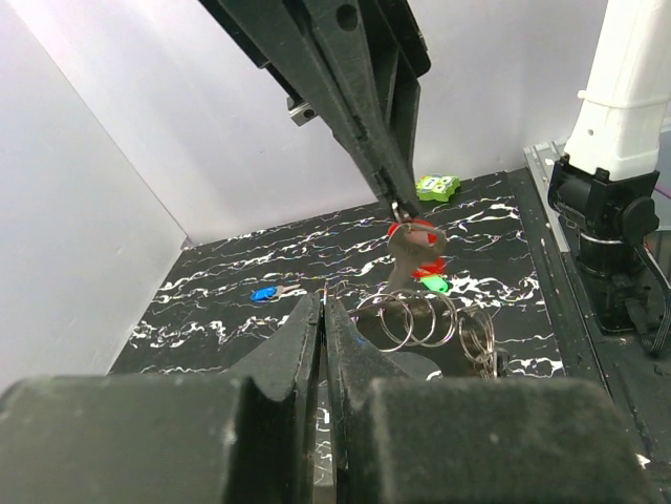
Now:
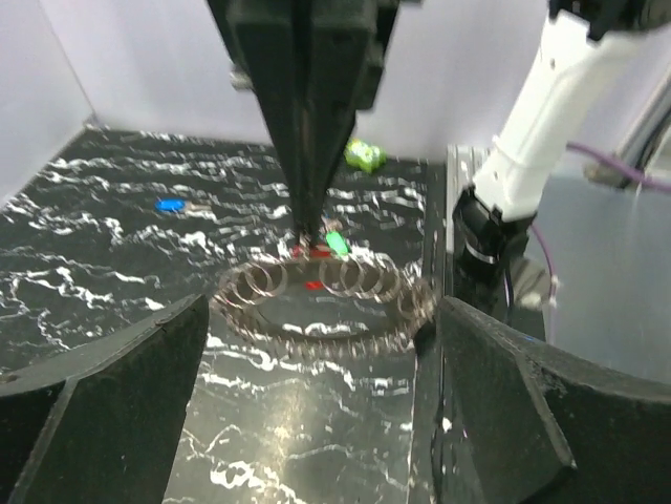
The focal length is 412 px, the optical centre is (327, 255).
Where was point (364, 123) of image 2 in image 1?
[425, 156]
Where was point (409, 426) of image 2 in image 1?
hidden
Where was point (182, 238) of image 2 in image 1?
[280, 321]
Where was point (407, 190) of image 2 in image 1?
[493, 206]
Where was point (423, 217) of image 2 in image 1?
[521, 227]
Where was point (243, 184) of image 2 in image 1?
[326, 254]
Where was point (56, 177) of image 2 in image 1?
[166, 299]
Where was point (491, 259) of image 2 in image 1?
[617, 242]
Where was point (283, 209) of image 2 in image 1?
[369, 265]
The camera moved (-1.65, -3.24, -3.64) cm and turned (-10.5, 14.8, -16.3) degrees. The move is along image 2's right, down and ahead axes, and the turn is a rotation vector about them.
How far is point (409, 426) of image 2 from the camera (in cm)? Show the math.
In image 1: hidden, so can't triangulate
Estimated depth ≈ 45.4 cm
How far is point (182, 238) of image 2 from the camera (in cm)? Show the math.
In image 1: (280, 321)
Lens distortion: small
With the camera's turn undone = (280, 321) rotated by (10.5, -14.8, 16.3) degrees = (161, 215)
Shift in y = 215 - 238 = -23 px
Pixels from centre = 215 - 255 = -40 px
Depth = (focal length * move down - pixels from centre * move ahead) / shift = (412 * (-3.24) - (-40) * (-3.64)) / (-23) = (-1334.88 - 145.6) / (-23) = -1480.48 / (-23) = 64.4 cm
